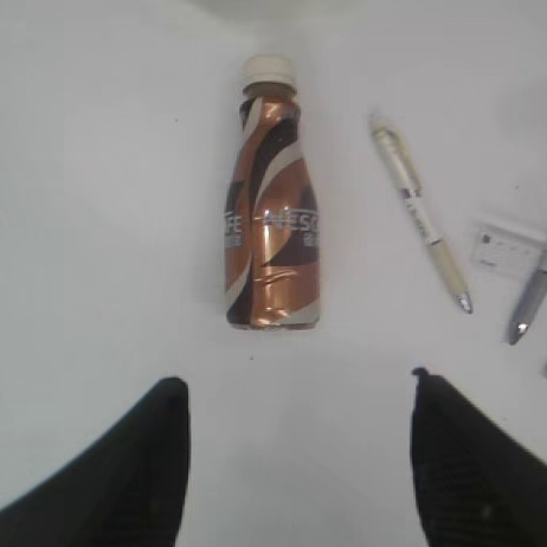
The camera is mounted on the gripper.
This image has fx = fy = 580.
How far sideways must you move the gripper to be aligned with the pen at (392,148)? 2.4 inches right
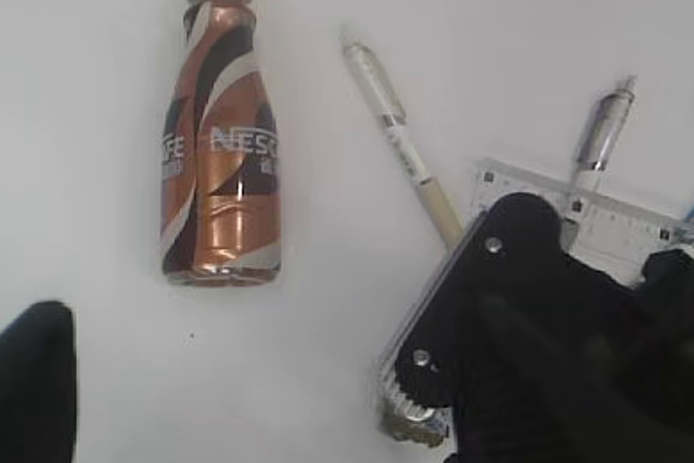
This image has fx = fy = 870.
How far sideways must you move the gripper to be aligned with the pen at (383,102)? 2.6 inches right
